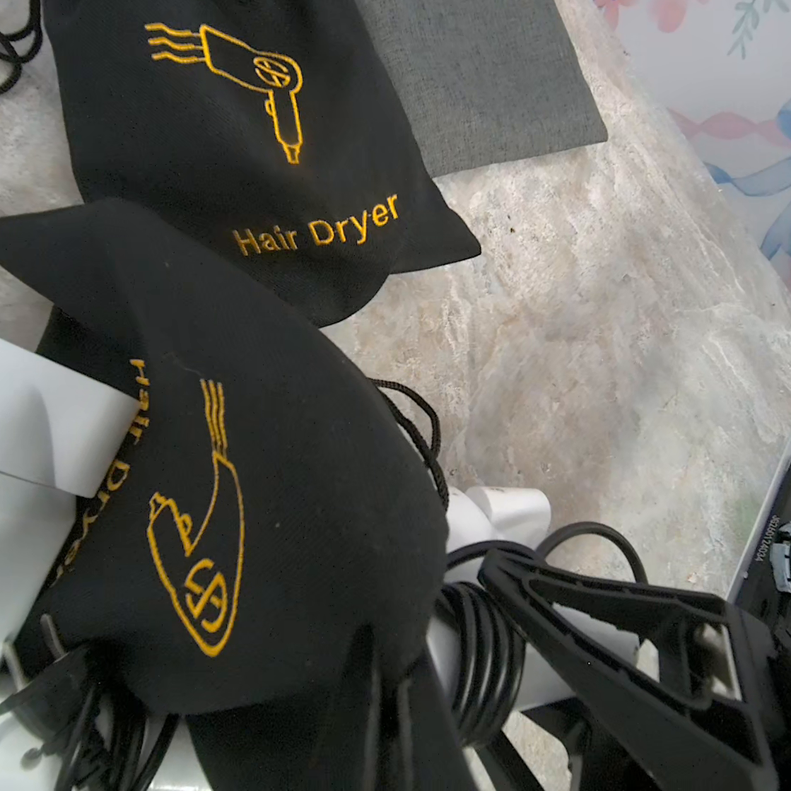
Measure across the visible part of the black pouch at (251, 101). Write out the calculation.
Real size ≈ 15.5 cm
Endpoints: (79, 189), (370, 41)
Size in the image = sqrt((370 - 79)^2 + (189 - 41)^2) = 326 px
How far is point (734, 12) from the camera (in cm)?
45.6
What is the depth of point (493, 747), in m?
0.143
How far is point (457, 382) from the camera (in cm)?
31.4
